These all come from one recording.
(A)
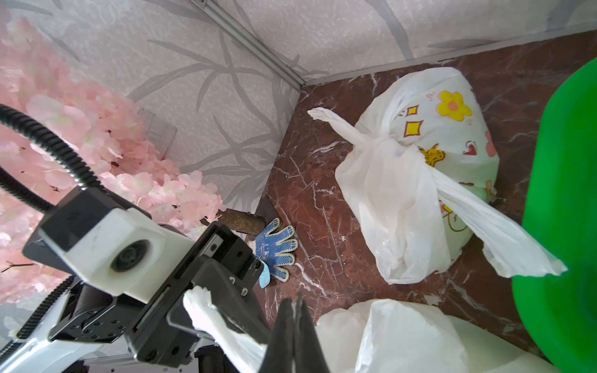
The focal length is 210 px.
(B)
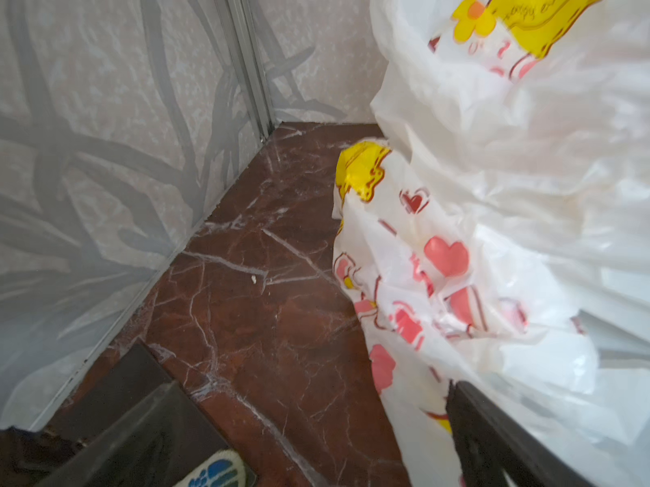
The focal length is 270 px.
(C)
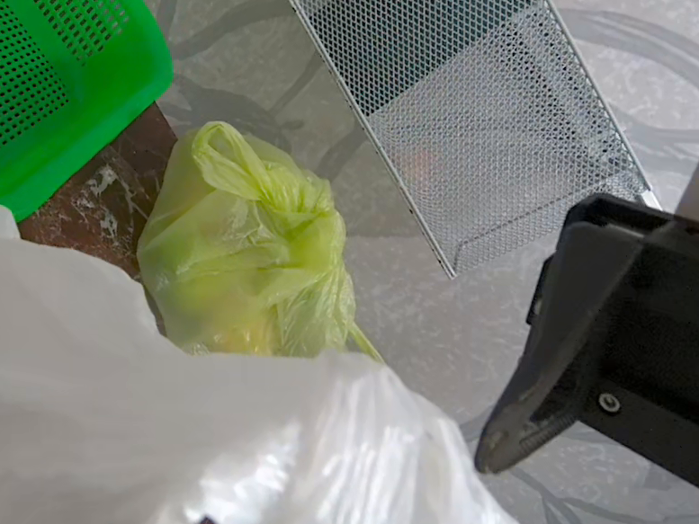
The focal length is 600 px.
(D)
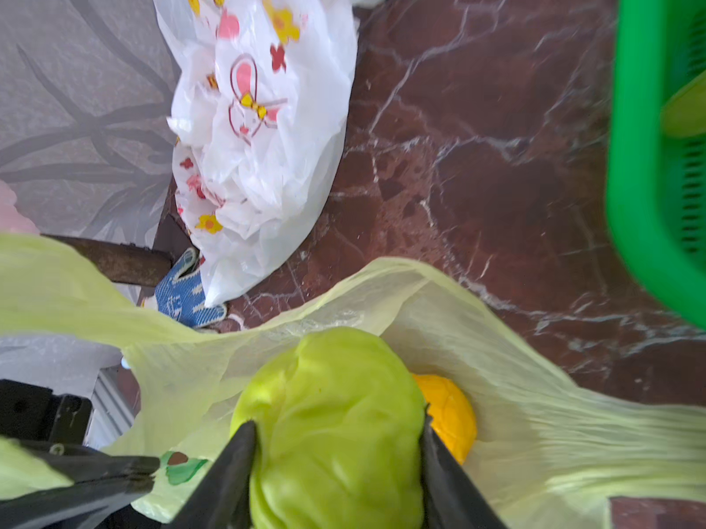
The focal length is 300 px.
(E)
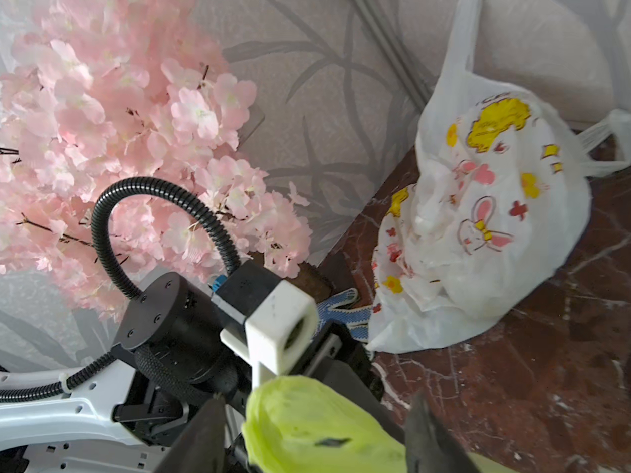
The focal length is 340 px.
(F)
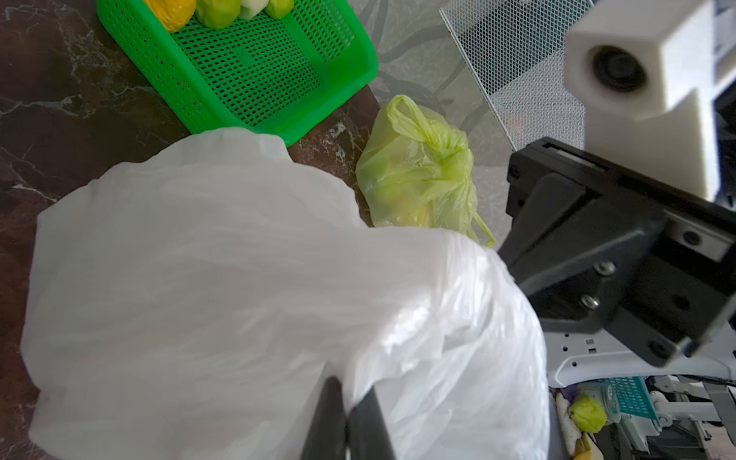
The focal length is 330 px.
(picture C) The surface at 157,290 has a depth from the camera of 52.3 centimetres.
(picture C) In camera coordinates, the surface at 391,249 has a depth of 80.1 centimetres.
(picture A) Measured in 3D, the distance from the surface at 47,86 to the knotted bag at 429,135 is 48.1 centimetres.
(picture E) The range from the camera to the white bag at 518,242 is 37.2 centimetres.
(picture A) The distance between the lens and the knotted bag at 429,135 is 24.6 centimetres.
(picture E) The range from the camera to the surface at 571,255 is 44.1 centimetres.
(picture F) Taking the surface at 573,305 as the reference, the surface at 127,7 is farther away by 8.5 centimetres.
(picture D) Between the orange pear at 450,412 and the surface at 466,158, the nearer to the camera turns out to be the orange pear at 450,412.
